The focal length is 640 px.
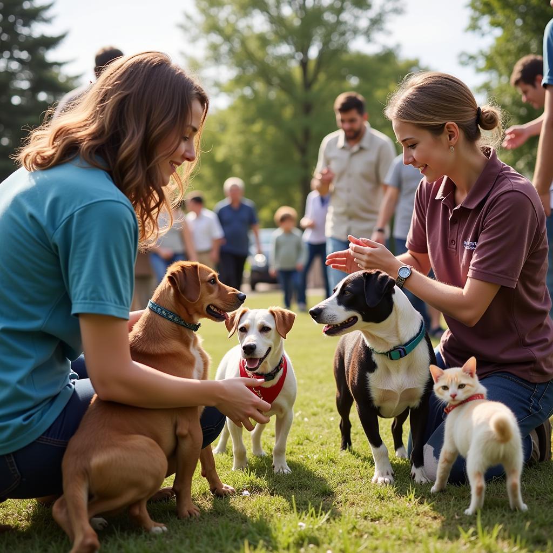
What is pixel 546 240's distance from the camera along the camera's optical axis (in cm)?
367

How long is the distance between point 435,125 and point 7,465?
2732 mm

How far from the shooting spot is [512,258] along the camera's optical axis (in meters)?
3.39

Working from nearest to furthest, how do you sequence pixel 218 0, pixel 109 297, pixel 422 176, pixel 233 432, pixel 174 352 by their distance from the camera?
pixel 109 297 < pixel 174 352 < pixel 233 432 < pixel 422 176 < pixel 218 0

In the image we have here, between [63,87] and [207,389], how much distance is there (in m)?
33.4

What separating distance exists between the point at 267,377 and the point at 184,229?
6.87 meters

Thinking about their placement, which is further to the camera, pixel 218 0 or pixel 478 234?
pixel 218 0

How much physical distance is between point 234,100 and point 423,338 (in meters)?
32.9

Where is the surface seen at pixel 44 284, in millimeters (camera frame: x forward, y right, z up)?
(2686, -976, -35)

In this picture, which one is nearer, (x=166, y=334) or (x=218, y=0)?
(x=166, y=334)

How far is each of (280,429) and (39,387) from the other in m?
1.86

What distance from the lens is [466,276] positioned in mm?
3744

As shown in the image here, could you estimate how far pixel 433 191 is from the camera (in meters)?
4.07

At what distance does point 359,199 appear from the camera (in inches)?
316

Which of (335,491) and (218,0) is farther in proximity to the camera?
(218,0)

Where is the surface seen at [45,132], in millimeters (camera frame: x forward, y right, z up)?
(3027, -1093, 681)

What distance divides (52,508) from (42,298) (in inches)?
36.9

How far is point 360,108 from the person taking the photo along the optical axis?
25.6 feet

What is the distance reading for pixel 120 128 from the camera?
2.83 m

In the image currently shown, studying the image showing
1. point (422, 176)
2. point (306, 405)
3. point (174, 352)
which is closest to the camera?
point (174, 352)

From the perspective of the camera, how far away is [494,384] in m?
3.60

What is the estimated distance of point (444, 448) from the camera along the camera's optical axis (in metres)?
3.28

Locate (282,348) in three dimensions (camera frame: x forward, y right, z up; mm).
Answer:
(4414, 39, -494)
